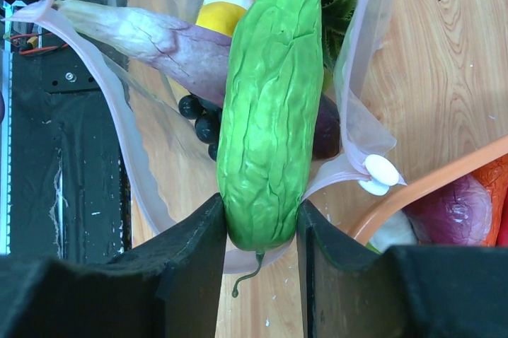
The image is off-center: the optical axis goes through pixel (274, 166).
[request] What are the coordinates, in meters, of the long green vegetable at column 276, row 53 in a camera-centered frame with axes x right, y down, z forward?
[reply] [0.001, -0.042, 0.114]
